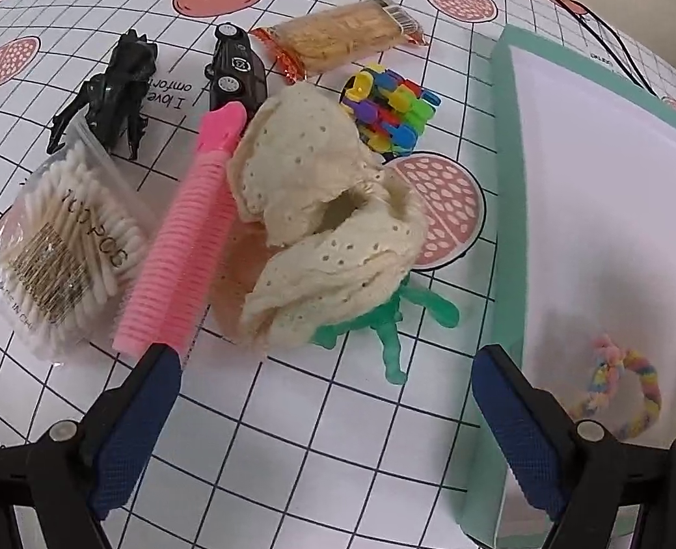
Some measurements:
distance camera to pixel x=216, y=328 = 158 millimeters
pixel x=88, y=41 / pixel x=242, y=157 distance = 198 millimeters
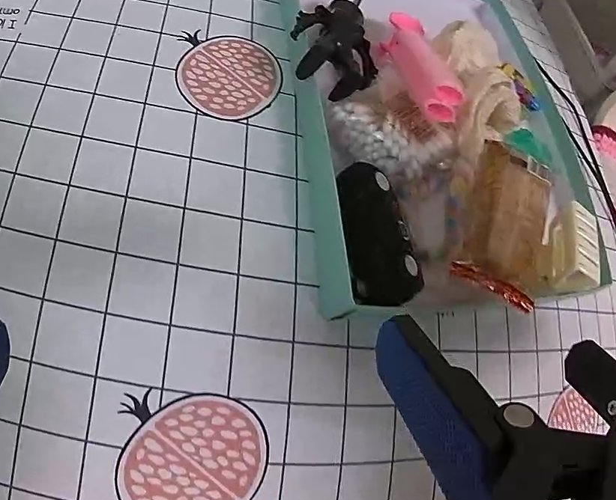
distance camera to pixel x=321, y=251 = 231 millimeters
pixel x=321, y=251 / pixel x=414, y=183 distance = 63 millimeters
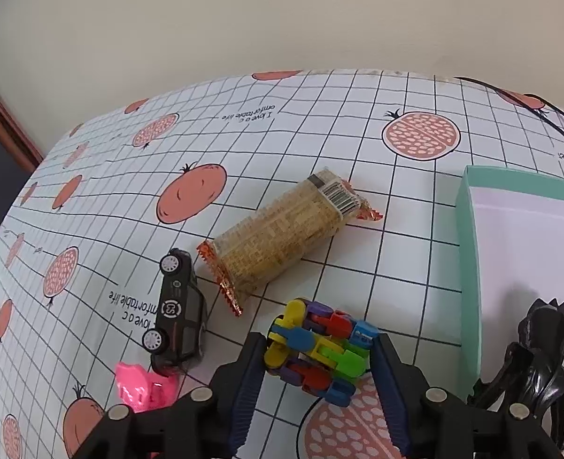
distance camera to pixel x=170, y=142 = 307 millimeters
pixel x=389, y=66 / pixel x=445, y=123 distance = 165 millimeters
